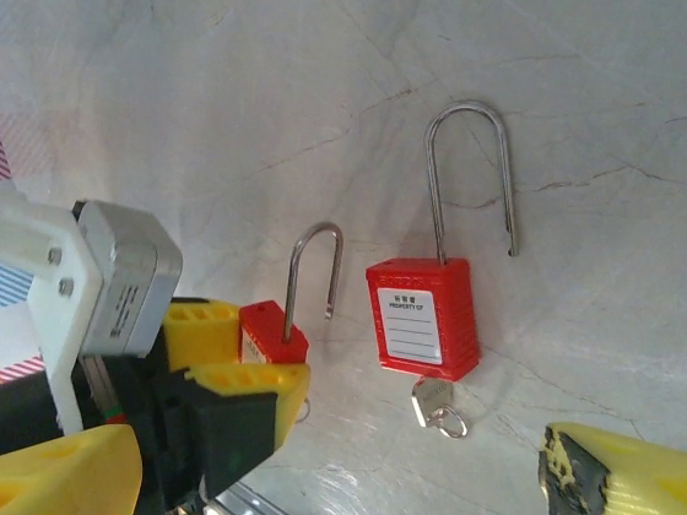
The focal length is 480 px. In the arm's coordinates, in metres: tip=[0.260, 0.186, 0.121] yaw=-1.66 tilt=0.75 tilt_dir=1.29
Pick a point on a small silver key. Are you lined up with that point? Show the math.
Small silver key: at (432, 394)
Where the gripper would land, going straight down: (551, 289)
Error right in the image ≈ -0.038 m
Error up in the image ≈ -0.055 m
Image right, in the arm's axes = (cos(yaw), sin(yaw)) = (cos(-1.66), sin(-1.66)) = (-0.089, -0.996)
Image up, in the arm's axes = (-sin(yaw), cos(yaw)) = (0.996, -0.089)
Move = error right * image right + error up * image up = -0.038 * (-0.089, -0.996) + (-0.055) * (0.996, -0.089) = (-0.051, 0.043) m
Goal = tip + move = (0.260, 0.186) + (-0.051, 0.043) = (0.209, 0.229) m
Length of the move = sqrt((-0.051)^2 + 0.043^2) = 0.067 m
Lined up (within 0.02 m)? 0.067 >= 0.02, so no
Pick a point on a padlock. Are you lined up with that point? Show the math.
Padlock: at (422, 296)
Where the gripper would land, going straight down: (551, 289)
Error right in the image ≈ -0.039 m
Error up in the image ≈ -0.008 m
Image right, in the arm's axes = (cos(yaw), sin(yaw)) = (cos(-1.66), sin(-1.66)) = (-0.089, -0.996)
Image up, in the arm's axes = (-sin(yaw), cos(yaw)) = (0.996, -0.089)
Move = error right * image right + error up * image up = -0.039 * (-0.089, -0.996) + (-0.008) * (0.996, -0.089) = (-0.004, 0.040) m
Goal = tip + move = (0.260, 0.186) + (-0.004, 0.040) = (0.256, 0.226) m
Length of the move = sqrt((-0.004)^2 + 0.040^2) = 0.040 m
Lined up (within 0.02 m)? 0.040 >= 0.02, so no
